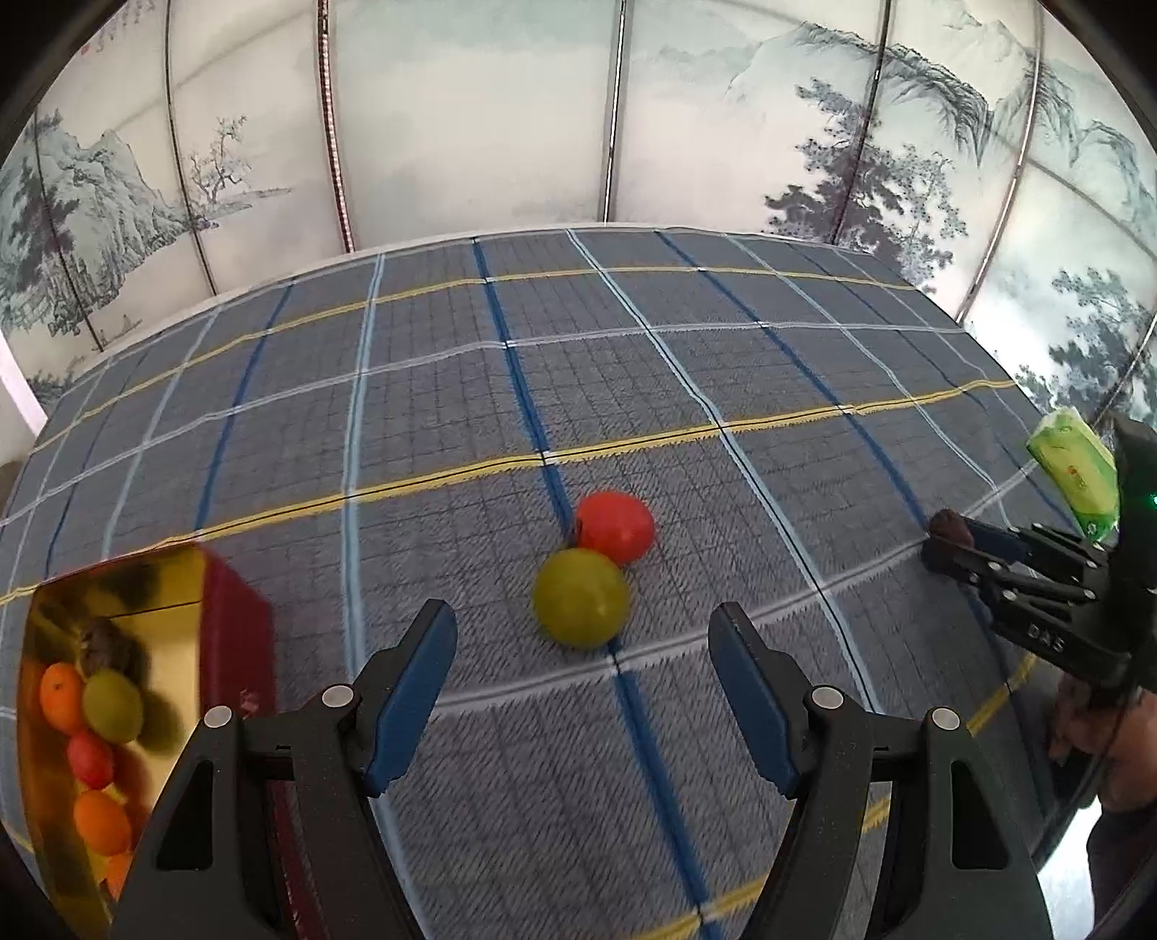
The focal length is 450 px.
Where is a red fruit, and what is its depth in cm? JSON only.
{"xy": [617, 526], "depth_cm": 17.4}
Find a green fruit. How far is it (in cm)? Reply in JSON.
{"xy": [581, 606], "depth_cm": 14.9}
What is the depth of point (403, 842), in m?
0.112
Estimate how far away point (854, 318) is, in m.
0.370
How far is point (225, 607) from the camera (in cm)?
12.3
